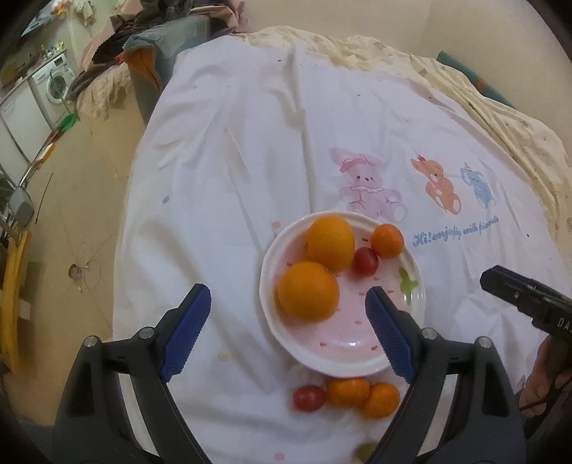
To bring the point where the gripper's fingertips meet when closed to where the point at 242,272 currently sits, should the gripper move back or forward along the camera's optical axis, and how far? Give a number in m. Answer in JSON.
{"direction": "forward", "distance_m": 0.095}

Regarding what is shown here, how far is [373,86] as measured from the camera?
0.528 m

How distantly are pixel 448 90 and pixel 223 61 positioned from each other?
0.938 m

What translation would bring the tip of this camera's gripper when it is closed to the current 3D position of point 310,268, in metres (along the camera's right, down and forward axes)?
(0.021, 0.001, 0.068)

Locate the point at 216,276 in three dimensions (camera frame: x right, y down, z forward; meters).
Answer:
(-0.072, 0.047, 0.210)

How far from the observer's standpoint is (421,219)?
30.3 cm

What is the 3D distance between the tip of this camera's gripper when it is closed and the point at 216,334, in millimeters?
111

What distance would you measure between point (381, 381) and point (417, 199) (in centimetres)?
28.1

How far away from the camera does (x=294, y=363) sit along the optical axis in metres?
0.190

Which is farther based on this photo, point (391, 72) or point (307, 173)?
point (391, 72)

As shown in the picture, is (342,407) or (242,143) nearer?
(342,407)

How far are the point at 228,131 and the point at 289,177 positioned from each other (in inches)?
5.31

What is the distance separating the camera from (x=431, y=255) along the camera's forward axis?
275 mm

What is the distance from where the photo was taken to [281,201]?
0.286 metres

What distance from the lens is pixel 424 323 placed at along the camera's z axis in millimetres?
227

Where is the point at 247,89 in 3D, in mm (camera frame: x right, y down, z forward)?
(-88, -309, 410)

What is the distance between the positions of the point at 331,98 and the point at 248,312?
469mm

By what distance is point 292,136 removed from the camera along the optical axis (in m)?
0.343

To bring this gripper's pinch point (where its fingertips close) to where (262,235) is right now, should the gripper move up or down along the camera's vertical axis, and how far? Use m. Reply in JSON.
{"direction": "up", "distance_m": 0.027}

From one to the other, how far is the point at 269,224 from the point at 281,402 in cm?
20.3

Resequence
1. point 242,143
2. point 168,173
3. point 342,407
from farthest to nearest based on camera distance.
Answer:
point 242,143, point 168,173, point 342,407

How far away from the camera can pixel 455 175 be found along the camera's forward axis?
37.1cm

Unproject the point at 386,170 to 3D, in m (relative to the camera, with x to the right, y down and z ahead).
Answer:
(0.171, -0.102, 0.346)

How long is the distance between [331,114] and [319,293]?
375 mm

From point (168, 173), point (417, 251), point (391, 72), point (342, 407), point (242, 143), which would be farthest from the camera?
point (391, 72)

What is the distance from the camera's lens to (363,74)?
22.86 inches
